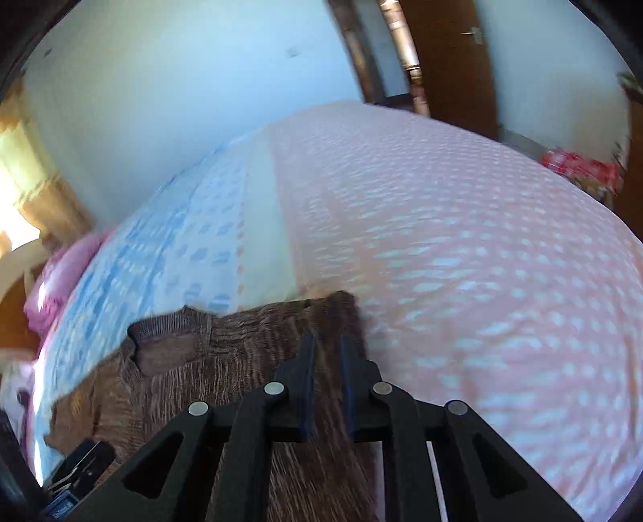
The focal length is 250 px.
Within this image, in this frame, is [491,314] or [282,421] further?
[491,314]

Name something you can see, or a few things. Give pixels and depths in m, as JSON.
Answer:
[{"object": "pink dotted sheet", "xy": [482, 249], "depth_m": 0.176}]

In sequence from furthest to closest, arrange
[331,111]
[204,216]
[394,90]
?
[394,90] > [331,111] > [204,216]

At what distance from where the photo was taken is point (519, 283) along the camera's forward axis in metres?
0.143

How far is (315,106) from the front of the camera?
36.89 inches

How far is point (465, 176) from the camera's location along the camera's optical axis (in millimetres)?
251

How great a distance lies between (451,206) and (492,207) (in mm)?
46

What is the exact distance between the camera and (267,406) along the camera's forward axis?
66mm

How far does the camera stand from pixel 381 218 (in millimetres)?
246

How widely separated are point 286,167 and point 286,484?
0.479 m

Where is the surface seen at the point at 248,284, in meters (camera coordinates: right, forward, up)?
(-0.079, 0.249, -0.009)

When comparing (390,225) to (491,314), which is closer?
(491,314)

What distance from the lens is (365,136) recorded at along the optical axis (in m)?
0.438

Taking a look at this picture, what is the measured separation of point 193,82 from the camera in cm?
128.9

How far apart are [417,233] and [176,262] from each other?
1.131 feet

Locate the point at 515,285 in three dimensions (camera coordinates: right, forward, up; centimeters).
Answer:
(14.3, 14.4, -0.7)

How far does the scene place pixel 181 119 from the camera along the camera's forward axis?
1.464m

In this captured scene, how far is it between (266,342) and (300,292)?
5.7cm
